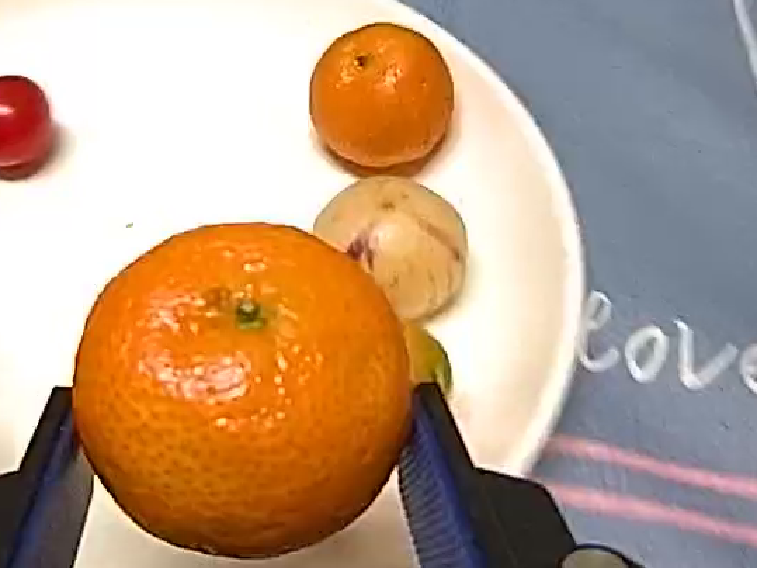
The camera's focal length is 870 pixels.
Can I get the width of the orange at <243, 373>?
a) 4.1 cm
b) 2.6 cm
a

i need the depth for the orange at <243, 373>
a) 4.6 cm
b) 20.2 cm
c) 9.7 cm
c

